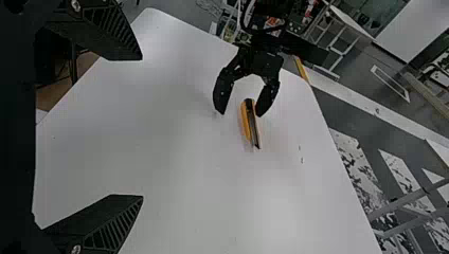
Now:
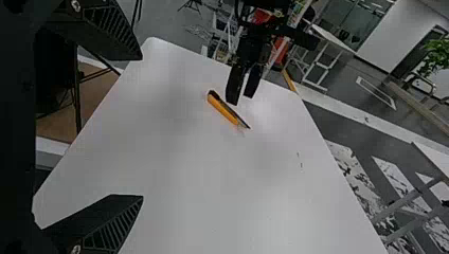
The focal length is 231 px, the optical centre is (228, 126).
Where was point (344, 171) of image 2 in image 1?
[348, 163]
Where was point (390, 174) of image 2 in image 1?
[395, 168]
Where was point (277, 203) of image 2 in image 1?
[271, 203]
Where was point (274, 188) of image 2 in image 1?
[269, 186]
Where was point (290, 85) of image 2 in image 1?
[301, 70]
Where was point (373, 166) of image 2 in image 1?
[378, 160]
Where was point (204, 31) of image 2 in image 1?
[215, 6]
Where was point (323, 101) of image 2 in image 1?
[334, 88]
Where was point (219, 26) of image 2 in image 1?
[230, 2]
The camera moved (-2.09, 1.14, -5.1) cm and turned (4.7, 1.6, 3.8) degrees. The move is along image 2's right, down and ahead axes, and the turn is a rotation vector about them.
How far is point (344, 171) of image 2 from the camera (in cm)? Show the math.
Match in image 1: (348, 163)
Lens distortion: small
Without the rotation = (348, 163) rotated by (-4.7, -1.6, -3.8) degrees = (344, 174)
Shift in y = 174 - 171 = 3 px, too small to triangulate
Depth by eye ≈ 210.2 cm
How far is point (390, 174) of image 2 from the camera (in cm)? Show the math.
Match in image 1: (395, 168)
Lens distortion: small
Without the rotation = (395, 168) rotated by (-4.7, -1.6, -3.8) degrees = (391, 176)
Shift in y = 176 - 174 = 2 px, too small to triangulate
Depth by eye ≈ 244.8 cm
